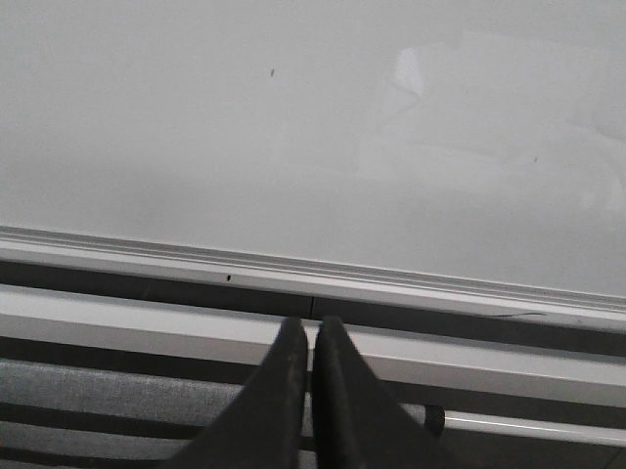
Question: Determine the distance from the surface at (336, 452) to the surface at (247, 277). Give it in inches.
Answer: Around 8.2 inches.

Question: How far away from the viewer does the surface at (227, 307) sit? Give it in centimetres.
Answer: Maybe 29.1 centimetres.

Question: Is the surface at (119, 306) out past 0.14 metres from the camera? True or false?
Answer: True.

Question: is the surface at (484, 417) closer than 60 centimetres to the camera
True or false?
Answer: True.

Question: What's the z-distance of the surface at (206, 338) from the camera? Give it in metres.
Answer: Looks like 0.282 metres.

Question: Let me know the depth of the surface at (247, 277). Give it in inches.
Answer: It's 10.7 inches away.

